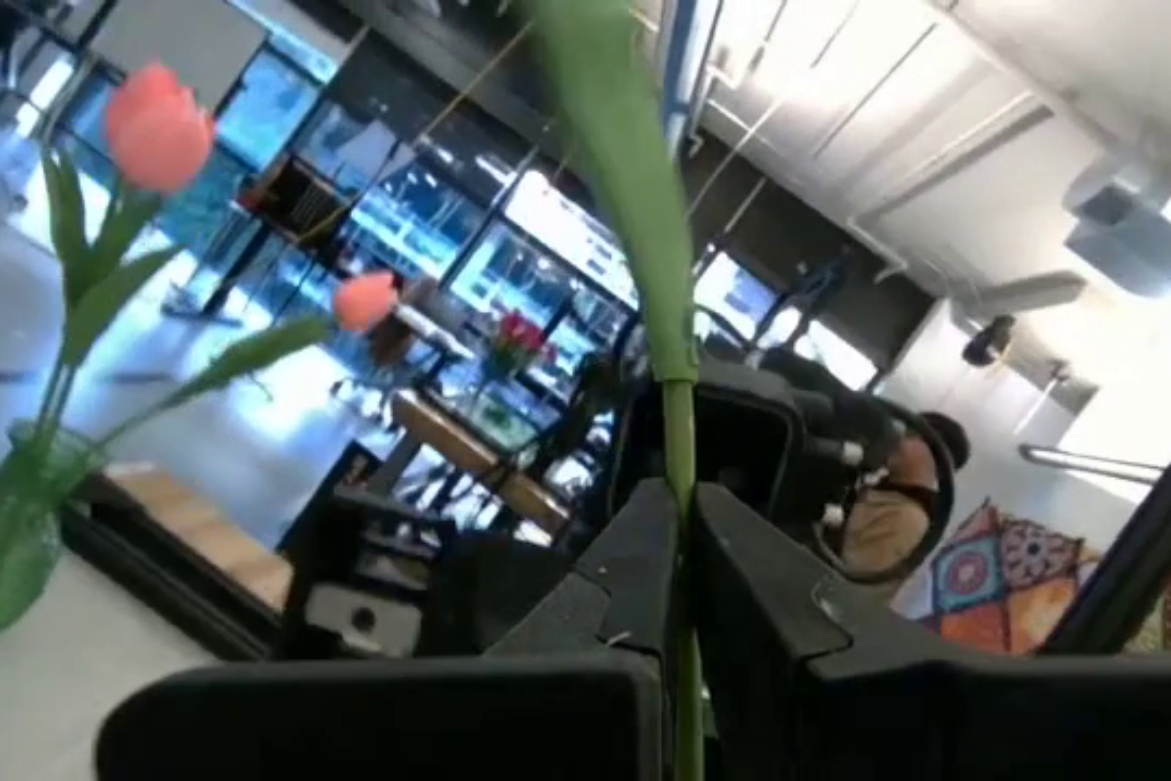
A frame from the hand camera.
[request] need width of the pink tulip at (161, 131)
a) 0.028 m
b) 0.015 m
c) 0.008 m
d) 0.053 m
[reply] d
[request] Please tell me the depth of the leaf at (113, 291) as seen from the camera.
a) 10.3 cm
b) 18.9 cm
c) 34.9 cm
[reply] c
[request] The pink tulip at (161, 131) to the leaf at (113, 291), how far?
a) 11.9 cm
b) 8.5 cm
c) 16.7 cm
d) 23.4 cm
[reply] b
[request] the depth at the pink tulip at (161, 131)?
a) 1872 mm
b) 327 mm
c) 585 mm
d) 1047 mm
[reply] b
